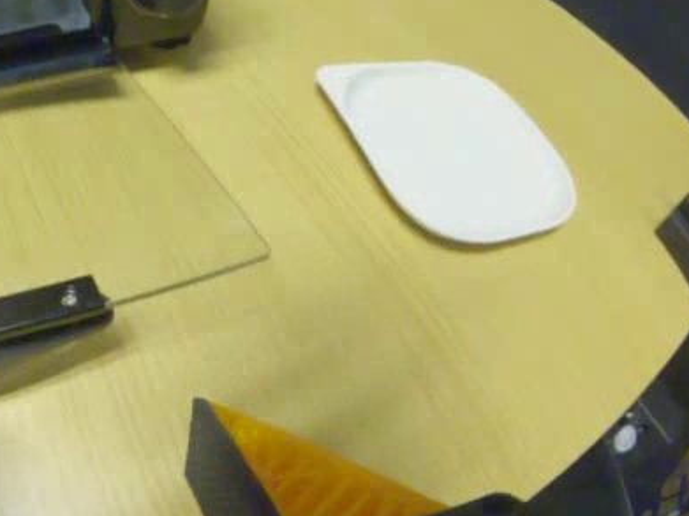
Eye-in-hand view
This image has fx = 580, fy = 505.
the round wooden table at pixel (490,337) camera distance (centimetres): 27.4
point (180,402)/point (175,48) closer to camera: point (180,402)
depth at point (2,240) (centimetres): 20.2
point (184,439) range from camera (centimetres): 18.9
